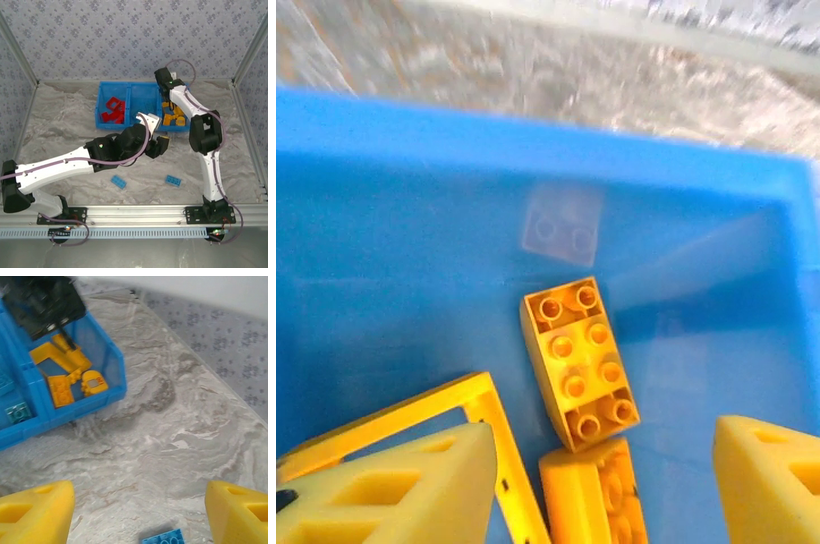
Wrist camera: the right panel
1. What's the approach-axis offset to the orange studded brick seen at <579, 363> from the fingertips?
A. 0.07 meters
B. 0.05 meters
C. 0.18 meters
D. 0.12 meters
A. 0.07 meters
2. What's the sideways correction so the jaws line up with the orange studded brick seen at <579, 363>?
0.01 meters to the left.
